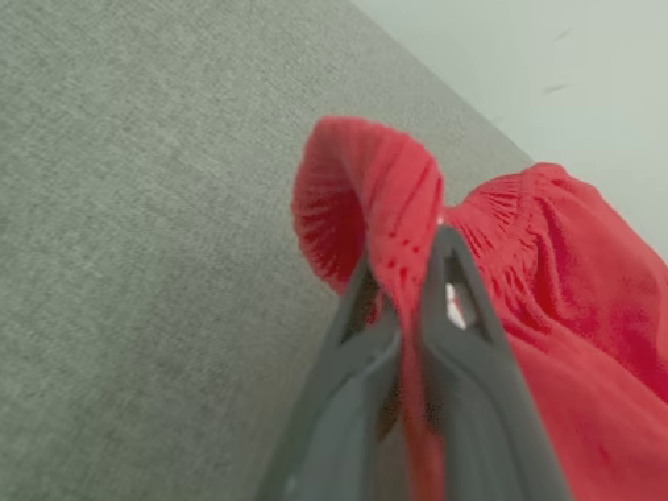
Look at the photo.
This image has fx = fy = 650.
<question>Depth estimate for the spot at 576,121, please. Tell me briefly.</question>
<answer>0.53 m or so.</answer>
<question>How far does the camera sit from the spot at 149,23? Tell me briefly.</question>
<answer>Looks like 0.21 m.</answer>
<question>What's the depth to the spot at 369,83? Tell me briefly.</question>
<answer>0.29 m.</answer>
<question>camera to the spot at 580,45 distance pls
Tell me briefly.</question>
<answer>Depth: 0.48 m.</answer>
<question>Tell me which of the spot at 411,92 and the spot at 161,115 is more distant from the lens. Tell me briefly.</question>
<answer>The spot at 411,92 lies farther out.</answer>
<question>Measure the straight-line distance from the spot at 149,23 to the spot at 369,83. Tell me briefly.</question>
<answer>Roughly 0.11 m.</answer>
